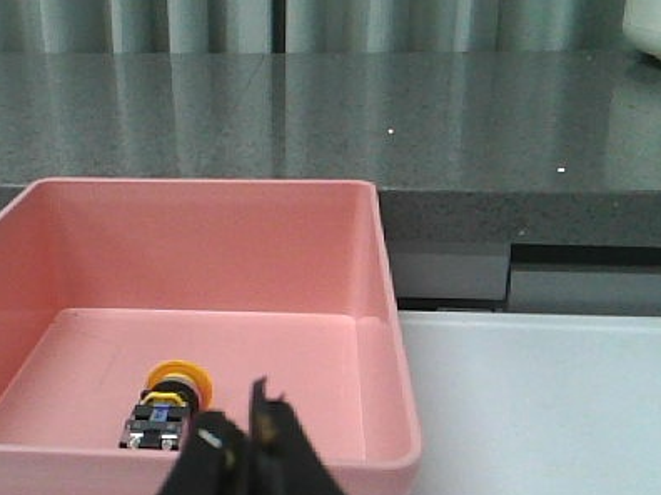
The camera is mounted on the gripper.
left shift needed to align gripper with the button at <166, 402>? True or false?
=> True.
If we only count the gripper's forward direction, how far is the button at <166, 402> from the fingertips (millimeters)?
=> 269
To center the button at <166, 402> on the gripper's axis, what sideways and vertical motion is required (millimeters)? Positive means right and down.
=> -38, 153
